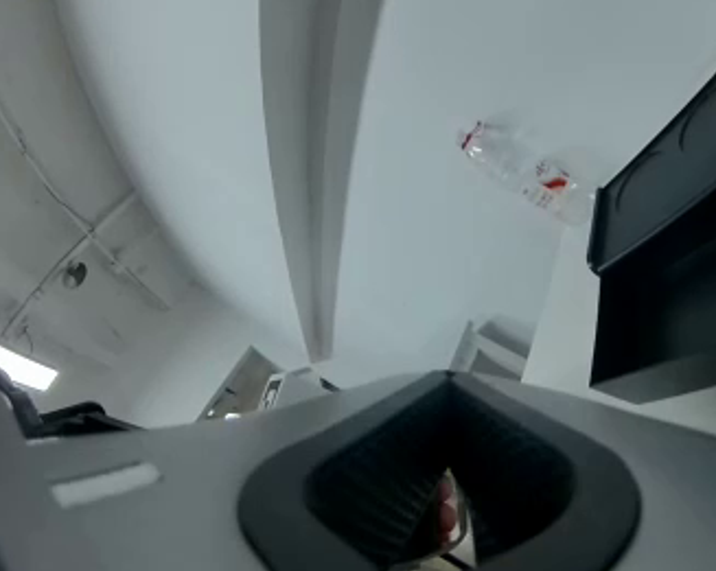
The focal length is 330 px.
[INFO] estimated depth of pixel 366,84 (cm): 64.5
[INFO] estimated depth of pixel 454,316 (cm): 127.1
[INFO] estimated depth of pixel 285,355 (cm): 365.4
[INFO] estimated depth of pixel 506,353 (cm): 108.7
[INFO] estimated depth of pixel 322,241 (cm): 137.8
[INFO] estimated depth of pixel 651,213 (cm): 21.7
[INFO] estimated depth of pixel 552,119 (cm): 46.8
